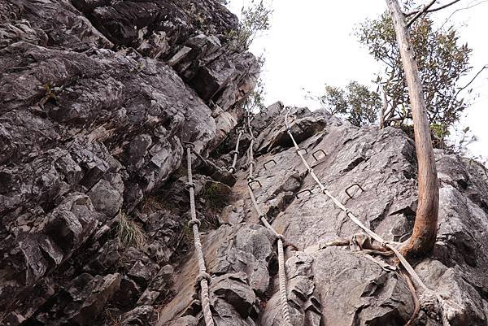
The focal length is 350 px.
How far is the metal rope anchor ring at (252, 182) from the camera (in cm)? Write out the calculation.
Edges: (247, 184), (262, 185)
True size ~ 28.9 cm
Size in the image = sqrt((262 - 247)**2 + (185 - 184)**2) = 15 px
Distance = focal length * true size / size in the image = 350 * 28.9 / 15 = 674.3 cm
